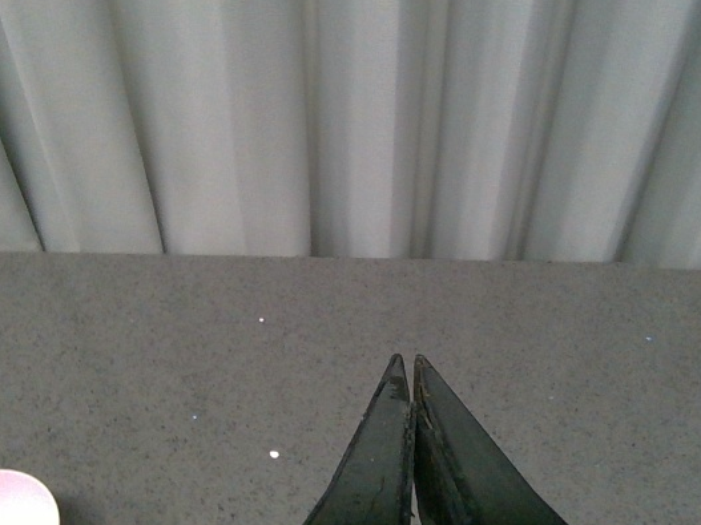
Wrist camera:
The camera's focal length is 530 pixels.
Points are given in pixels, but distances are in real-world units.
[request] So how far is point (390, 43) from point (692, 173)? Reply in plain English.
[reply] roughly 373mm
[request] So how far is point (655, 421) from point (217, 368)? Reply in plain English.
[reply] roughly 372mm
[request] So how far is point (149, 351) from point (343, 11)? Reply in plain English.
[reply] roughly 366mm
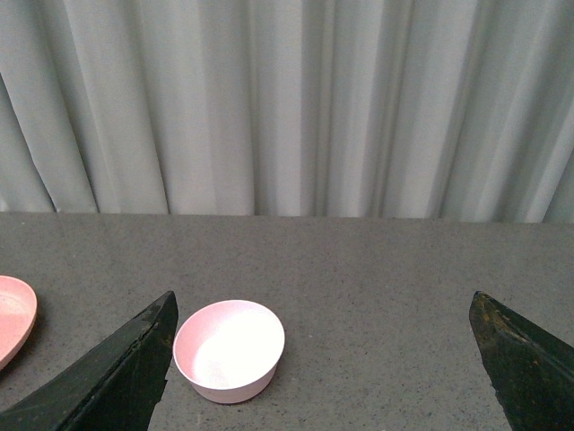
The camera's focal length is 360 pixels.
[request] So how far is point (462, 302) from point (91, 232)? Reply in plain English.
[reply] roughly 650mm
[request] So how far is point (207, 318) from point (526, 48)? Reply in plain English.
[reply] roughly 636mm
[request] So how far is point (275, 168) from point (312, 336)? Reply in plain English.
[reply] roughly 345mm
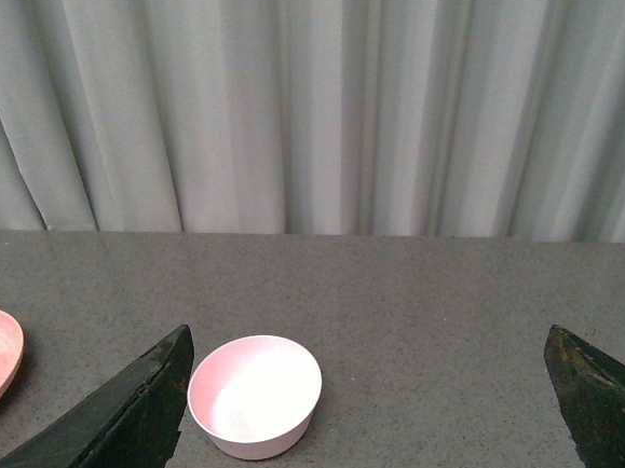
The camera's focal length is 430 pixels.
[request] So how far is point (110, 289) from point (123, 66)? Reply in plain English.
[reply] roughly 305mm
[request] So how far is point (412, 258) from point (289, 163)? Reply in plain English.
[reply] roughly 246mm
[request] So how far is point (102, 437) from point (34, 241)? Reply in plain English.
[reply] roughly 780mm
